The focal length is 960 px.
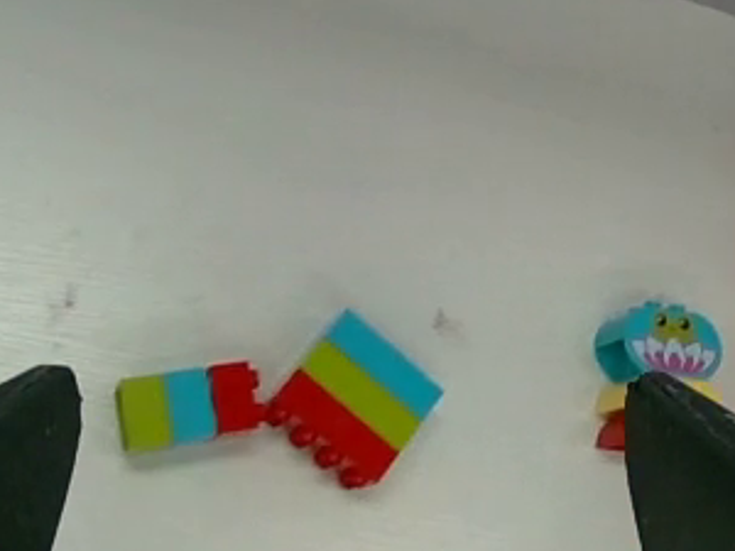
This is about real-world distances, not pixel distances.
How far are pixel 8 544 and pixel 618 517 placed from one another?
1.446 ft

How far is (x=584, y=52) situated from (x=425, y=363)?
0.235m

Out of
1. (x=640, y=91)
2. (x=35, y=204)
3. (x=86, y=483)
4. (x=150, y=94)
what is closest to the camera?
(x=86, y=483)

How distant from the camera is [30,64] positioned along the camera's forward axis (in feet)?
1.595

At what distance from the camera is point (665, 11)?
633 millimetres

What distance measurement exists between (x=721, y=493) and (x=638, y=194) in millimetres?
497

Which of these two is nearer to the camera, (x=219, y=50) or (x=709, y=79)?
(x=219, y=50)

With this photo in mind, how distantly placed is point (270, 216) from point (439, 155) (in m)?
0.108

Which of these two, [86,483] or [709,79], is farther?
[709,79]

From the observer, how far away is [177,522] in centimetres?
44.3

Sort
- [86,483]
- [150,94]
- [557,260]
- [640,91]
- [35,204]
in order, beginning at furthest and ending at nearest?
[640,91] → [557,260] → [150,94] → [35,204] → [86,483]

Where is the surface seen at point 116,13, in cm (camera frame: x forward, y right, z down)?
(50.9, -13.3, -13.9)

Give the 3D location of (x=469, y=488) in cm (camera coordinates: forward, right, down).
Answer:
(49.2, 5.2, 11.0)

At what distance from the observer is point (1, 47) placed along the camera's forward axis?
0.484 meters

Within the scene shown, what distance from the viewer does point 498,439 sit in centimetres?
50.5

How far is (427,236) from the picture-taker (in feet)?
1.730

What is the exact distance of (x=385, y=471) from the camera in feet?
1.478

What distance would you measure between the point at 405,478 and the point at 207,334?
4.84 inches

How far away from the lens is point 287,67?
1.744 feet

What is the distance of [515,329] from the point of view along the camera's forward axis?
52.7cm

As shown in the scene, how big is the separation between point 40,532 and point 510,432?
15.59 inches

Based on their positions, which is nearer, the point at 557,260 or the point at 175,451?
the point at 175,451

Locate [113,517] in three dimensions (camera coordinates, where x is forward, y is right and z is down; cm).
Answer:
(43.4, -11.5, 11.0)
